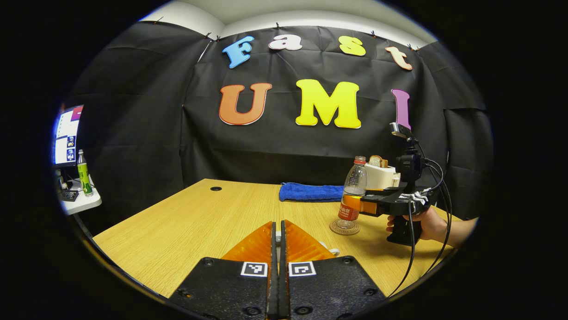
Prompt: How far is the round brown coaster at pixel <344, 227> to the surface at <363, 190>? (in millimeters) Roughly is fine.
Response: roughly 124 mm

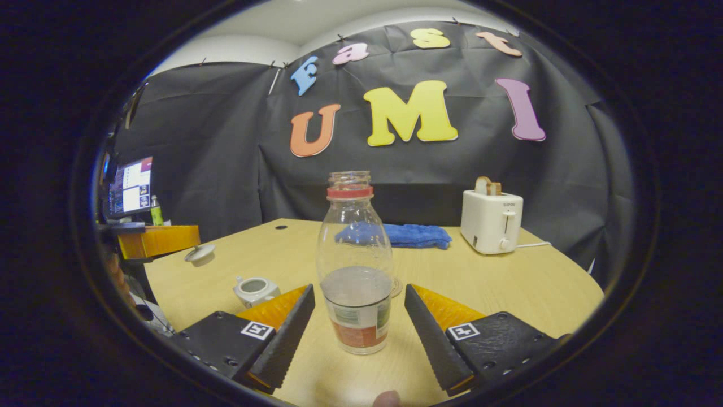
Prompt: How far is the surface at <242, 256> to the surface at <362, 186>? (in millimeters) Roughly is fine.
Response: roughly 476 mm

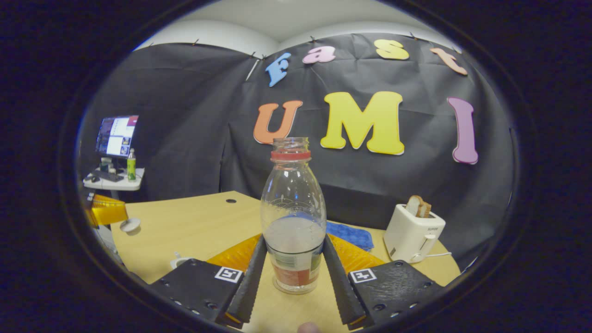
Prompt: How far is the surface at <383, 250> to the surface at <171, 177>? (in millimeters) Roughly is fine.
Response: roughly 1354 mm

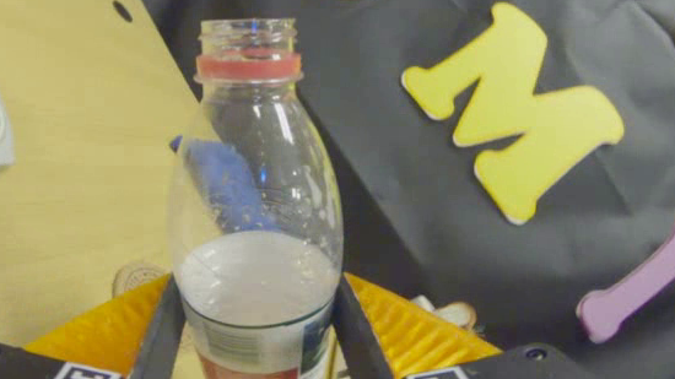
Prompt: How far is the surface at <465, 243> to the bottle at pixel <254, 232>? (in millimeters) Roughly is fine.
Response: roughly 579 mm

